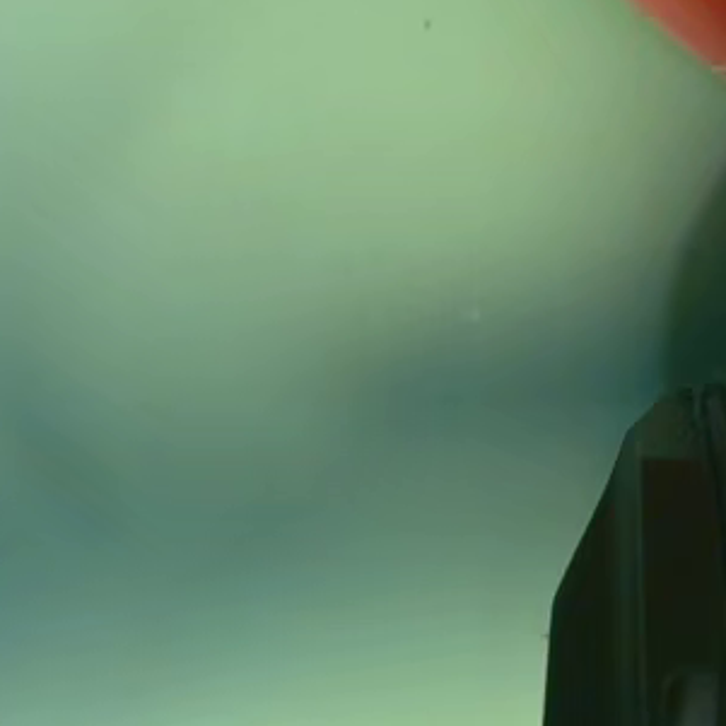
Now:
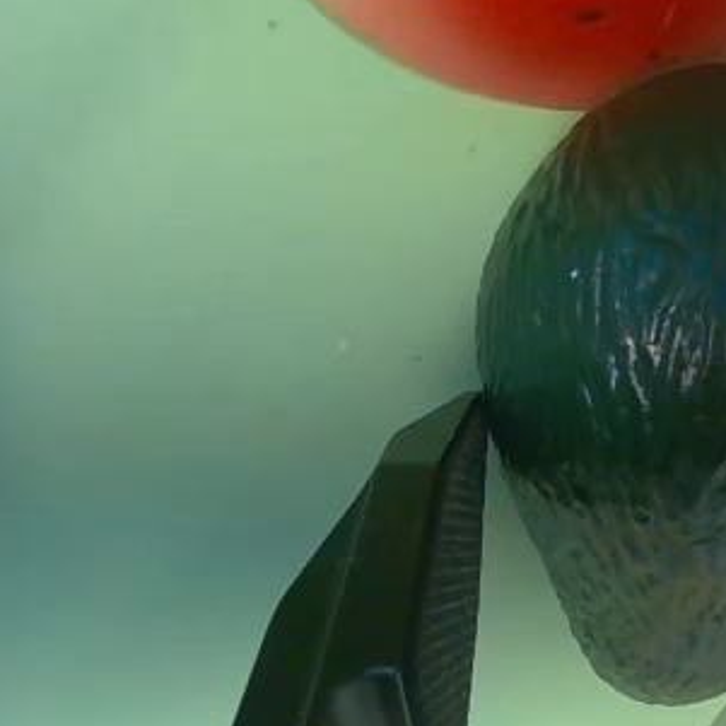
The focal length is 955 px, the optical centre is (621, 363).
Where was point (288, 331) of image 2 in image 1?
[429, 301]
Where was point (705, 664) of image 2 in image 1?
out of view
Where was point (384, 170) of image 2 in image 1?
[517, 161]
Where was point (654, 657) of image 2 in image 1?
out of view
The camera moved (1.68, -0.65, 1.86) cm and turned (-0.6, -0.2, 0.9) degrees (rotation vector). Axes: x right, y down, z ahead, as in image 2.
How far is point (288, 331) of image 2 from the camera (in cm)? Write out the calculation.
Match in image 1: (429, 301)
Lens distortion: small
Corrected for the turn = (429, 301) rotated by (0.6, 0.2, -0.9) degrees = (431, 294)
Parallax in x = 431 − 288 = 143 px
Pixels from centre = 431 − 621 = -190 px
Depth = (focal length × move right − pixels from centre × move ahead) ÷ parallax = (955 × 1.68 − (-190) × 1.86) ÷ 143 = (1604.4 − (-353.4)) ÷ 143 = 1957.8 ÷ 143 = 13.7 cm
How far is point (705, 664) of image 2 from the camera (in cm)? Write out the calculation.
Match in image 1: out of view, so can't triangulate
Depth by eye ≈ 12.7 cm
